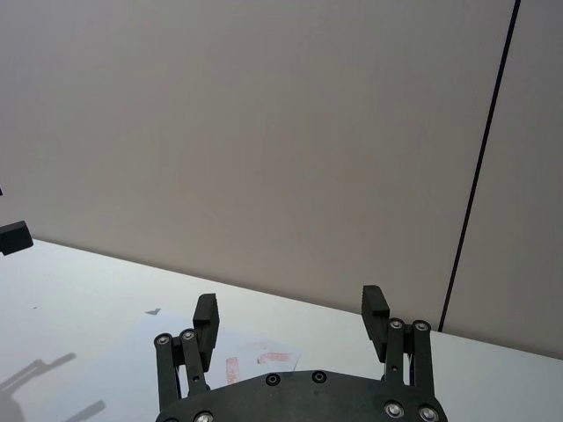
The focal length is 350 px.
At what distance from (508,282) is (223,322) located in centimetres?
33.5

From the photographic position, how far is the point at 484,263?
383 mm

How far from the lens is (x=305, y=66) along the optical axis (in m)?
0.367

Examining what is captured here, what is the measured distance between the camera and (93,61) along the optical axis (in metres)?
0.450

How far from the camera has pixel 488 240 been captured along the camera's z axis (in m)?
0.372

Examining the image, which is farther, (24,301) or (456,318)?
(24,301)

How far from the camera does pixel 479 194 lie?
0.357 meters

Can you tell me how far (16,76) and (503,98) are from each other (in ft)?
2.054

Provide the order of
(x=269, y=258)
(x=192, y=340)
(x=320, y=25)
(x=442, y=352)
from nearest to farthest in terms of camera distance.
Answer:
(x=192, y=340) → (x=320, y=25) → (x=442, y=352) → (x=269, y=258)

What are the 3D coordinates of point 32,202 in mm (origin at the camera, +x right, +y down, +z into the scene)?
(-429, -15, 595)

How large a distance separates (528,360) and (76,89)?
662 millimetres

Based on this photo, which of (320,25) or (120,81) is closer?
(320,25)

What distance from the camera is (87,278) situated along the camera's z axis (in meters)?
0.514

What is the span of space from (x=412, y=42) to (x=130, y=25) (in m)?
0.324

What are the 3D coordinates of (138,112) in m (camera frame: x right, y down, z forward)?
(-0.188, -0.131, 0.458)

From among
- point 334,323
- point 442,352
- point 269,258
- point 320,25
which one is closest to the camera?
point 320,25

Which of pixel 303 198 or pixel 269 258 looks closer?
pixel 303 198

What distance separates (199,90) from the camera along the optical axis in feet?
1.369

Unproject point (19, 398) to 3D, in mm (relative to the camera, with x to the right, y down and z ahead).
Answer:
(-249, 179, 329)

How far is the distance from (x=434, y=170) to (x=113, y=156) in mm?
429

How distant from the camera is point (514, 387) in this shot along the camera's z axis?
0.355m

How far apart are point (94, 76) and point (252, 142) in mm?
238

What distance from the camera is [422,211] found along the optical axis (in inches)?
15.15
